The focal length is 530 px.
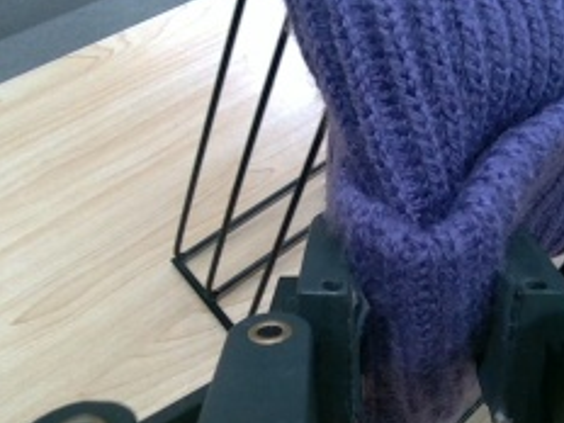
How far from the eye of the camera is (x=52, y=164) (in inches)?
13.58

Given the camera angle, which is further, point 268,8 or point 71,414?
point 268,8

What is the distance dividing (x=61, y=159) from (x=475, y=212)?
32.0cm

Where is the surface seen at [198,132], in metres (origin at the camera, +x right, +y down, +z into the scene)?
(-0.052, -0.051, 0.351)

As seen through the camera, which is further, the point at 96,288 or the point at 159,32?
the point at 159,32

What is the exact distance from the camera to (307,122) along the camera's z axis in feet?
1.139

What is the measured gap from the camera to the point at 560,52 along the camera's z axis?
7.5 cm

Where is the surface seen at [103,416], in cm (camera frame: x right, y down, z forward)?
(-2.0, 2.4, 6.3)

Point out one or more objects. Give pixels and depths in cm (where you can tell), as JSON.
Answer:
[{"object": "rack", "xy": [244, 156]}, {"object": "brim", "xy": [426, 292], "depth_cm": 7.5}]

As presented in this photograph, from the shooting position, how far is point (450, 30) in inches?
2.74

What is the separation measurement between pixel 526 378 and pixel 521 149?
0.034 m

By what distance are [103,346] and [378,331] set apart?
217 millimetres

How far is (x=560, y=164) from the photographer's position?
0.269 ft

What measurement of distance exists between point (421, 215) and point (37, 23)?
159.6 cm

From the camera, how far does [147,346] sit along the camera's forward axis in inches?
10.50

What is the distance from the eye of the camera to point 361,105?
7.2cm

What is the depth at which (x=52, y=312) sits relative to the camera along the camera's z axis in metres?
0.284

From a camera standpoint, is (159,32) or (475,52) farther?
(159,32)
